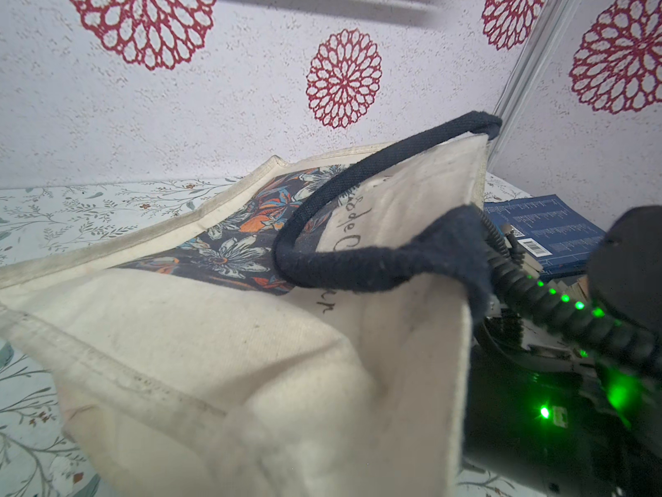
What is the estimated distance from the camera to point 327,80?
1.812 ft

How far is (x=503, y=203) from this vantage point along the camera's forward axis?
0.489 m

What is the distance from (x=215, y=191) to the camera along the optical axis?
48.4 cm

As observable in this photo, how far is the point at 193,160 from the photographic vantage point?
521 millimetres

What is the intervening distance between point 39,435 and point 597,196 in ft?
3.116

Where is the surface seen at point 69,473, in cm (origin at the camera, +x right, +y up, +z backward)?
(-18.0, -14.5, -17.0)

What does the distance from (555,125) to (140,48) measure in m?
0.877

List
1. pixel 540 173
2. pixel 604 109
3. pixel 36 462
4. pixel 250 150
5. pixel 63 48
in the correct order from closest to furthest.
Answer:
pixel 36 462, pixel 63 48, pixel 250 150, pixel 604 109, pixel 540 173

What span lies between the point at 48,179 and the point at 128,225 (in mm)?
227

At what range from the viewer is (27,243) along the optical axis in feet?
1.016

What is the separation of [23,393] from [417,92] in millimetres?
774

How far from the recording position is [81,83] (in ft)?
1.252

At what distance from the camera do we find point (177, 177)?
0.518 metres

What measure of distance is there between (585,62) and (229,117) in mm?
759

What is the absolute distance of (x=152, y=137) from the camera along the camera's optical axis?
1.530 feet

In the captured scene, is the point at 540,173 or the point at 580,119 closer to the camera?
the point at 580,119

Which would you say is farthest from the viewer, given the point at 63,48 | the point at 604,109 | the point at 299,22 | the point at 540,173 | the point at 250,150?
the point at 540,173

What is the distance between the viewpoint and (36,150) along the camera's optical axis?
15.69 inches

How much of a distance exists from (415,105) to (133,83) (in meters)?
0.576

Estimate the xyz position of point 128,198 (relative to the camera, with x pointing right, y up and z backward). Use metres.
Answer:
(-0.335, 0.077, -0.419)

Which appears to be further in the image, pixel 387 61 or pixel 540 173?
pixel 540 173

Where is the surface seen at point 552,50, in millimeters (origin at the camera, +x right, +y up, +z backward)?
(501, 426, -705)

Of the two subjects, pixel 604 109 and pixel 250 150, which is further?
pixel 604 109
